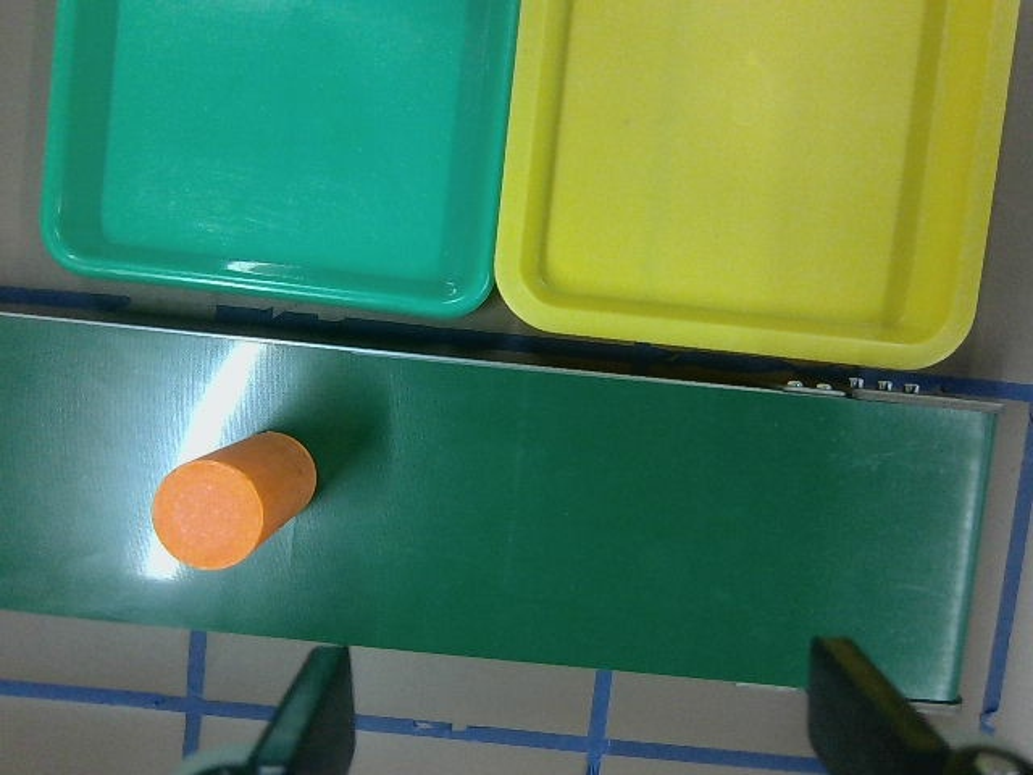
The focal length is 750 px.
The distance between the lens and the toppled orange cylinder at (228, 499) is 29 cm.
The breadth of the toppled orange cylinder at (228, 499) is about 4 cm.
